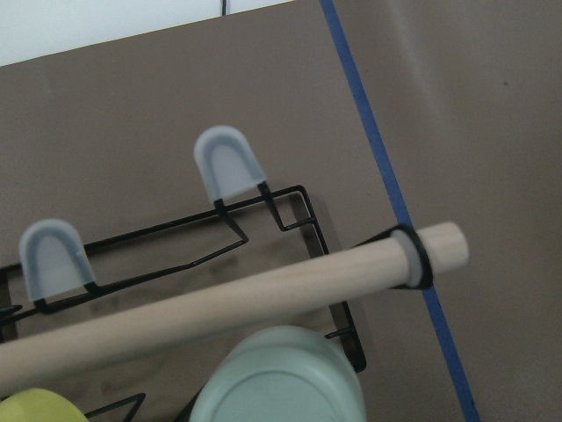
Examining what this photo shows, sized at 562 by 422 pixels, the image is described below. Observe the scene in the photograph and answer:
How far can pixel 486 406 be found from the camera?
0.282m

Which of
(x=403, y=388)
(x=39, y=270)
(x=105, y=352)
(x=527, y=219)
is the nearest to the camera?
(x=105, y=352)

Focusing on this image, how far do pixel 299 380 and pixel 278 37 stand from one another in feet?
0.928

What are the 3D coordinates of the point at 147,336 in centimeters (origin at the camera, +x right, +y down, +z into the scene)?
(-3.6, 3.3, 11.0)

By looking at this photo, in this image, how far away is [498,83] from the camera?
0.332 m

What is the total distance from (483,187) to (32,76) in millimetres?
361

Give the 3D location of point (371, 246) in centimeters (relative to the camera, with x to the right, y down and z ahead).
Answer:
(2.7, 1.0, 12.0)

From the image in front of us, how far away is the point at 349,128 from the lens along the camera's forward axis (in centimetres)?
32.0

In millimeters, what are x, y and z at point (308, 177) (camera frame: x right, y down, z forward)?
(21, -27, 311)

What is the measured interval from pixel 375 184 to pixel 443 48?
0.132 metres

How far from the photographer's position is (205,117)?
31.7 centimetres

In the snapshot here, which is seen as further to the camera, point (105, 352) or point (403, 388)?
point (403, 388)

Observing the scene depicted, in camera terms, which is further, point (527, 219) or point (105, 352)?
point (527, 219)

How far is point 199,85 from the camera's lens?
1.057 ft

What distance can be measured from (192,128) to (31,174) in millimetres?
124

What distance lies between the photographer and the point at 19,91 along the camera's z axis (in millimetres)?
315

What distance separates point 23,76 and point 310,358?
1.052ft

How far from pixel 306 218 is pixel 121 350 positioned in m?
0.205

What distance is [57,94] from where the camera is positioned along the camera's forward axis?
316mm

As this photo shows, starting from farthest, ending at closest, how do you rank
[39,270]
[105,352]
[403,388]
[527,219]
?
[527,219], [403,388], [39,270], [105,352]

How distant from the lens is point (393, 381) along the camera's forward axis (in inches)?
11.13

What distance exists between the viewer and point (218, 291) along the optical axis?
0.377ft

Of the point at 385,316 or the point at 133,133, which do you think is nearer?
the point at 385,316
